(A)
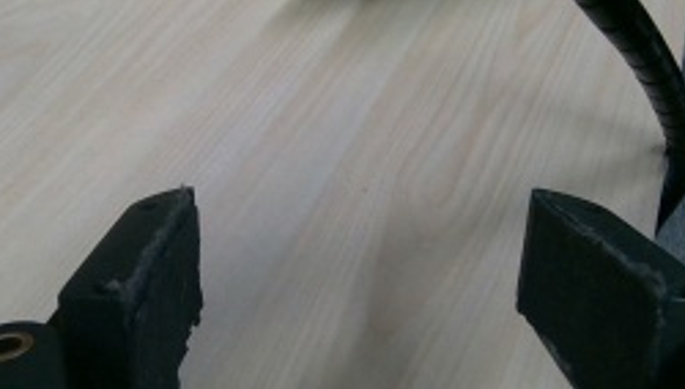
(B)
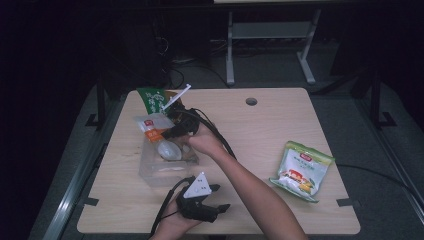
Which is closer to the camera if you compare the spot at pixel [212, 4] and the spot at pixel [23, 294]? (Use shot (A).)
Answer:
The spot at pixel [23, 294].
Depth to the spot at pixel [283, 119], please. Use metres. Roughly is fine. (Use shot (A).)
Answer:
0.22 metres.
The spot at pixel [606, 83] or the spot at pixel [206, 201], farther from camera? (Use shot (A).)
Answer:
The spot at pixel [606, 83].
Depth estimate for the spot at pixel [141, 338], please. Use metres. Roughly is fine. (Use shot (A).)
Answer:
0.07 metres.
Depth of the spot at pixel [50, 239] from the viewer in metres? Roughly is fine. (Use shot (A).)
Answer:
0.17 metres.
